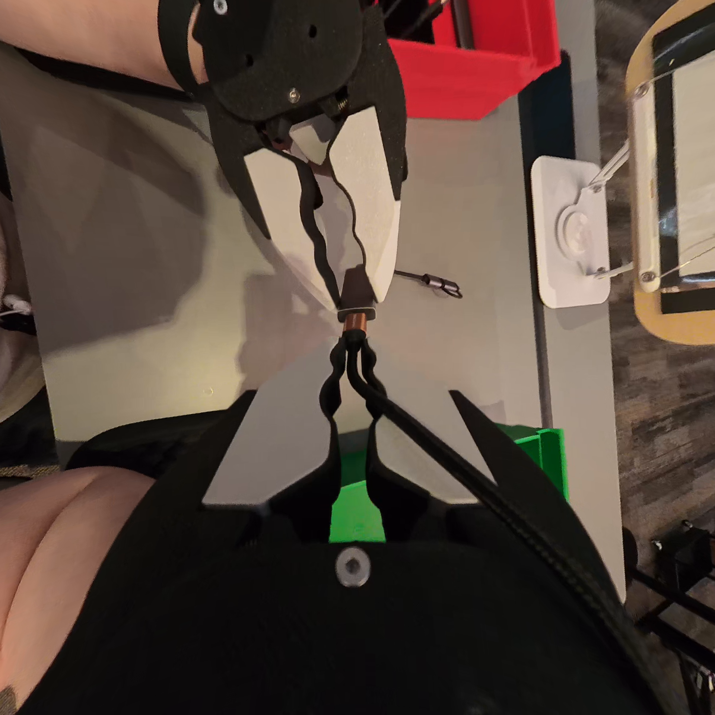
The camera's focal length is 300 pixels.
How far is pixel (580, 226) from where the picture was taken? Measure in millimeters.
471 mm
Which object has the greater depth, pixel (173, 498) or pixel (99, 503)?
pixel (99, 503)
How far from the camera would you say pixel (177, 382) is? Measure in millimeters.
292 mm
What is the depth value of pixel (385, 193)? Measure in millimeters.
150 mm
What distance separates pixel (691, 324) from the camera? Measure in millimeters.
319 mm
